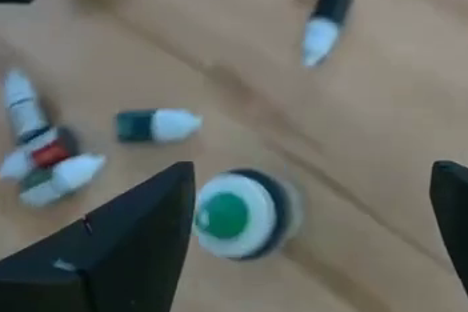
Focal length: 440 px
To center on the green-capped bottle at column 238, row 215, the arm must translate left.
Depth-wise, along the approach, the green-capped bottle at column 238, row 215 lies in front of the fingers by 2 centimeters.
